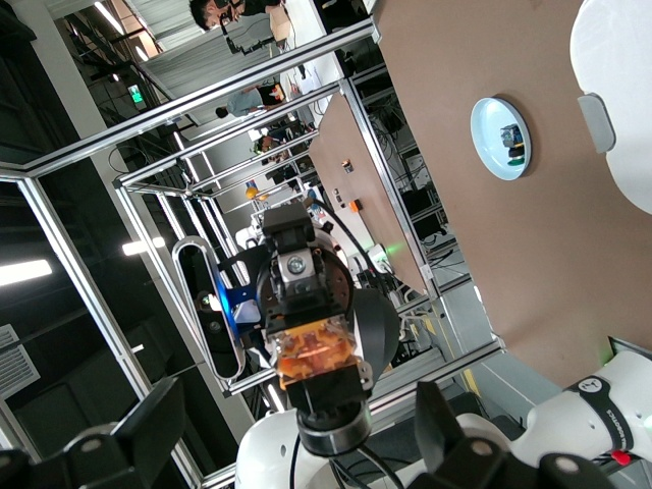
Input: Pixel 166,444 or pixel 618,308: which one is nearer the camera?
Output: That's pixel 166,444.
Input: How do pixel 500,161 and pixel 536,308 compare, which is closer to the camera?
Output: Pixel 500,161 is the nearer one.
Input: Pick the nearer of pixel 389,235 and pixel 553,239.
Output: It's pixel 553,239.
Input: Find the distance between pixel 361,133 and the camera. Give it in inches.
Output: That's 76.5 inches.
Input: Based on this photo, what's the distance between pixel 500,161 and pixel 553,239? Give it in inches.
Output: About 7.9 inches apart.
